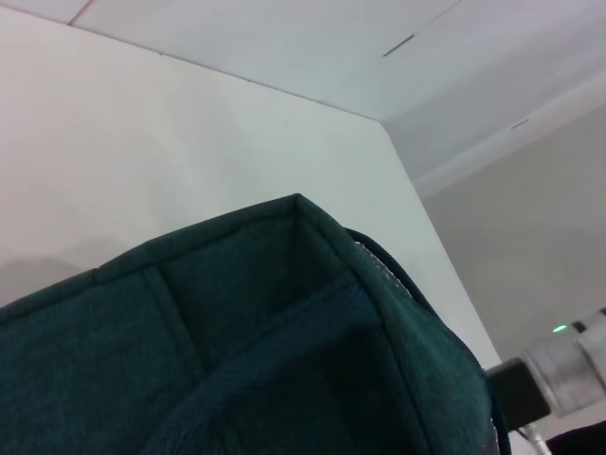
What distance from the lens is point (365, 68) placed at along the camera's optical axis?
719 millimetres

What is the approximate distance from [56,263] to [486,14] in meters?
0.585

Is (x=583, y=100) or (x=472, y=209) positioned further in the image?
(x=472, y=209)

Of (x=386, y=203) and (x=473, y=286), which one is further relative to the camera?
(x=473, y=286)

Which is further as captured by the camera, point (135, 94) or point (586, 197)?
point (586, 197)

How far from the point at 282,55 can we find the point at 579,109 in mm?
977

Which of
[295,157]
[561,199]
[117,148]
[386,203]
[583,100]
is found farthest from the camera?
[561,199]

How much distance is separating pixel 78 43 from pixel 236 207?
0.180m

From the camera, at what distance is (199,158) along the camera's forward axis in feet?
1.649

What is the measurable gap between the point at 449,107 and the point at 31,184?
78.2 centimetres

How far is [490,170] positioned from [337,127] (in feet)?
2.868

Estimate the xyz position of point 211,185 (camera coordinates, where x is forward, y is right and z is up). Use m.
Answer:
(0.499, -0.074, 0.039)

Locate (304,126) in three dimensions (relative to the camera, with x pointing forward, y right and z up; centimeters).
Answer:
(70.2, 0.9, 12.7)

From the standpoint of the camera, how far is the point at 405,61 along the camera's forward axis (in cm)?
74.6

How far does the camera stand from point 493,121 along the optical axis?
116.8 centimetres

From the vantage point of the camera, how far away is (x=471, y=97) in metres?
0.979

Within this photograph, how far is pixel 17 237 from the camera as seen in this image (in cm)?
32.8

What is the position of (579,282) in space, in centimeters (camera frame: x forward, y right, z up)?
(152.6, 73.8, -13.4)

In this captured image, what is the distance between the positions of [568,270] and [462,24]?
103.4cm

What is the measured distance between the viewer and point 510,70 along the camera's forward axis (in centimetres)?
92.3

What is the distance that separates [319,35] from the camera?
1.969 ft

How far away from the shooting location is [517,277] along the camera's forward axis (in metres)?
1.583

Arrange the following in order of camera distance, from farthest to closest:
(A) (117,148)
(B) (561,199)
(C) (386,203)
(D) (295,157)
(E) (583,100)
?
(B) (561,199) → (E) (583,100) → (C) (386,203) → (D) (295,157) → (A) (117,148)
